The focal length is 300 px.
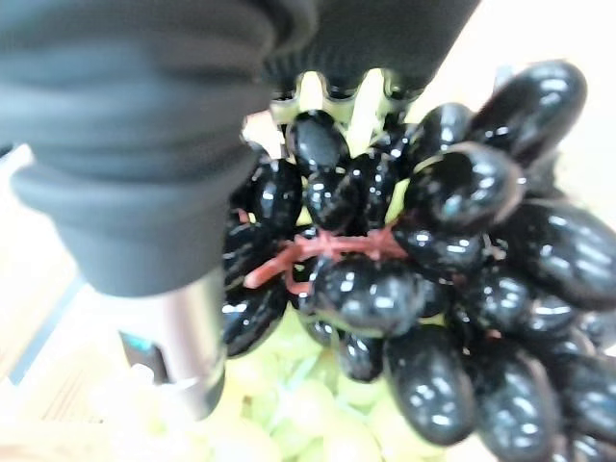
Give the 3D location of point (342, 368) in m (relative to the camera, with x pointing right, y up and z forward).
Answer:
(0.017, -0.043, 0.105)

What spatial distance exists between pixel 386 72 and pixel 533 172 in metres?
0.060

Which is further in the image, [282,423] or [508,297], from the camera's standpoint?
[282,423]

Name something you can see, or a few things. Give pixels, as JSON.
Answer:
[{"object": "black berries", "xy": [451, 290]}, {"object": "reddish stem", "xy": [318, 252]}]

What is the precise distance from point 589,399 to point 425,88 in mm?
105

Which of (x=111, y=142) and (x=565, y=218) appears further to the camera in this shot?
(x=565, y=218)

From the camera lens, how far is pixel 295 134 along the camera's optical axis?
11.1cm

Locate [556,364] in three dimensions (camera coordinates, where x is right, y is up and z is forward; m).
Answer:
(0.073, -0.033, 0.084)

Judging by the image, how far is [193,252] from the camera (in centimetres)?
6.1

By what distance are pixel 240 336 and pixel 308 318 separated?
2.4cm

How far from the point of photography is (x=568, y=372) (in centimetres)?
7.9

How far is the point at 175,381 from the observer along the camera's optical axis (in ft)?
0.245

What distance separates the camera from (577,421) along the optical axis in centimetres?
8.1

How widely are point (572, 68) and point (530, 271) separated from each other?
0.179 feet

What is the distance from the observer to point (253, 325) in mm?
105

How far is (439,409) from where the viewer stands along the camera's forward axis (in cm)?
8.4

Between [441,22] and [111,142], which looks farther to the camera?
[441,22]

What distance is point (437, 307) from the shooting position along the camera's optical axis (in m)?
0.101
